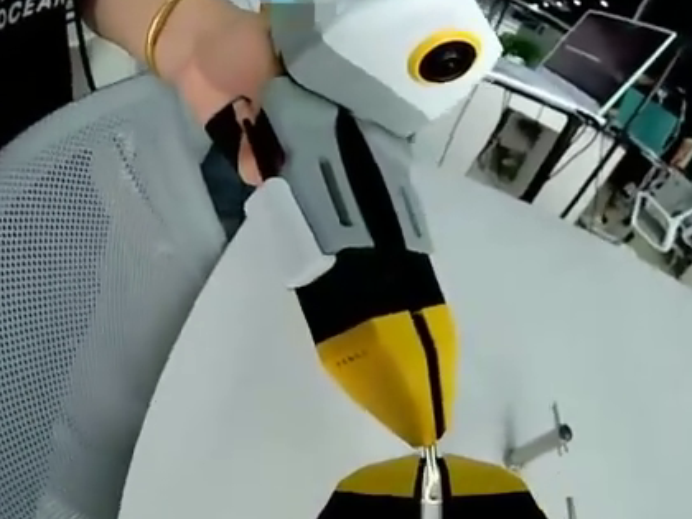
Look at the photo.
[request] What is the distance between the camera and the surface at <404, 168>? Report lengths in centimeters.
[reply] 15.2 cm.
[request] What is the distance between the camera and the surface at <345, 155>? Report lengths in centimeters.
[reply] 14.1 cm.
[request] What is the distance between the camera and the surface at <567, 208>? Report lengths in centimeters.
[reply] 165.3 cm.
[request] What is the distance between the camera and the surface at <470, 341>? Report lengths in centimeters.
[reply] 28.1 cm.
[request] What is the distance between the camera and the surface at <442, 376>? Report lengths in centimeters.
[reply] 11.1 cm.
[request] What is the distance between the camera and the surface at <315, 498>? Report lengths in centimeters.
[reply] 17.2 cm.
